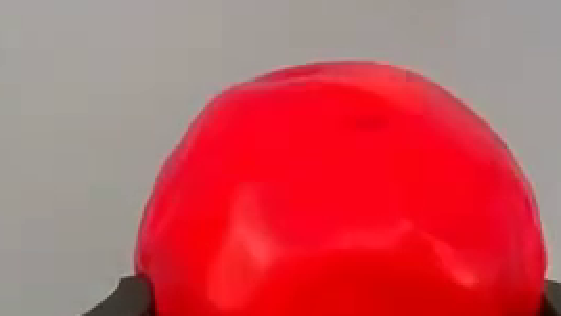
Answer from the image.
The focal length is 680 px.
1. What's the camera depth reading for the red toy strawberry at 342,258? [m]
0.084 meters.
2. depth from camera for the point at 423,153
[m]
0.090 meters.
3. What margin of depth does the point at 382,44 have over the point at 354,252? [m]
0.151 meters.
